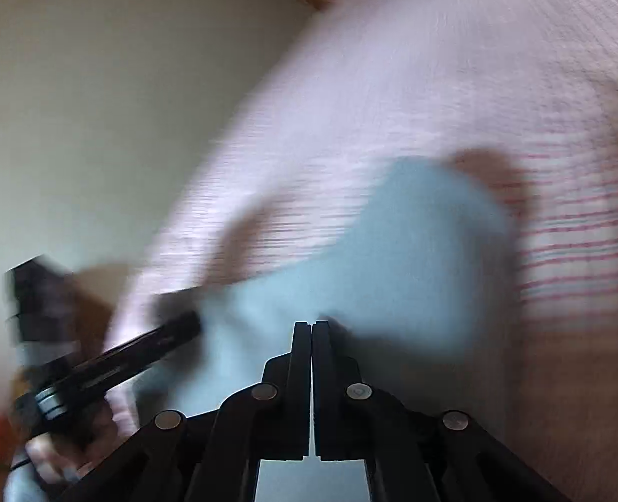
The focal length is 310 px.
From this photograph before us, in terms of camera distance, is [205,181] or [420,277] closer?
[420,277]

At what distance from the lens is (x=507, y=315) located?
0.084m

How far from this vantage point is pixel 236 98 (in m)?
1.870

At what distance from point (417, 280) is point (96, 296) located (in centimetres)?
160.3

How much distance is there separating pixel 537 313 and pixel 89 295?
165.5 centimetres

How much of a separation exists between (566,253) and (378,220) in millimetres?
99

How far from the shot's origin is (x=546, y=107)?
0.340 feet

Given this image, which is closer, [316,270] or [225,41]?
[316,270]

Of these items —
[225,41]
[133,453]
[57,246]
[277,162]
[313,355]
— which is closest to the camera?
[133,453]

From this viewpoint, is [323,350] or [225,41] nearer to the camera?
[323,350]

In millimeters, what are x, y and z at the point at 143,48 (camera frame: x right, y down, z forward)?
(-1056, -1283, 1437)

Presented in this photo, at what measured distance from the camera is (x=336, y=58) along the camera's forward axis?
455 mm

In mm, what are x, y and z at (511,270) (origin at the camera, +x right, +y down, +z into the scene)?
(70, 7, 90)

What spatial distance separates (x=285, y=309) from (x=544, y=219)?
14.2cm

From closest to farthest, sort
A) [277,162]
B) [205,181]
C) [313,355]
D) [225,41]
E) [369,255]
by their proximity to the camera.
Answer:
1. [313,355]
2. [369,255]
3. [277,162]
4. [205,181]
5. [225,41]

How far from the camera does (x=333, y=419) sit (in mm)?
75

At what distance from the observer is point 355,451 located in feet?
0.219

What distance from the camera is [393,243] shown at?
0.467 feet

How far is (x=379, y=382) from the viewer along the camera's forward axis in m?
0.109

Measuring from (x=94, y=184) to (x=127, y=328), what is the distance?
1158 millimetres

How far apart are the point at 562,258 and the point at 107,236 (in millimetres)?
1663

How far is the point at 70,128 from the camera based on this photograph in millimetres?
1171

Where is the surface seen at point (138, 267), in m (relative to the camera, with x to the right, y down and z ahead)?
(-0.880, 0.086, 1.418)
